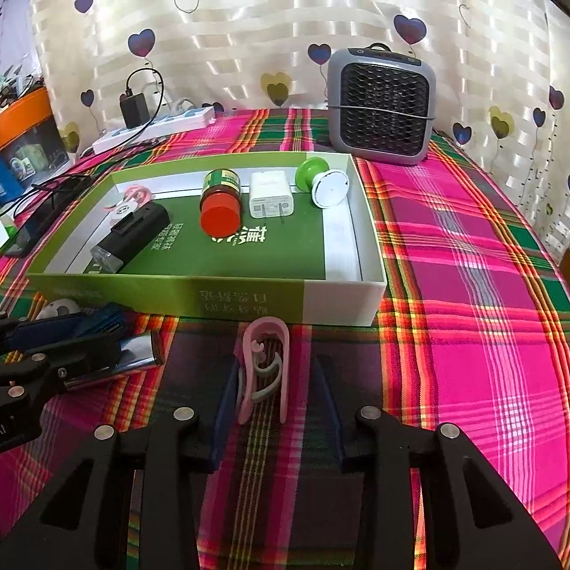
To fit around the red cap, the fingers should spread 2.6 centimetres.
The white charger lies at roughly 19.2 centimetres from the camera.
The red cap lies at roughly 17.2 centimetres from the camera.
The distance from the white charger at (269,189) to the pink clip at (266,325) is 11.5 centimetres.
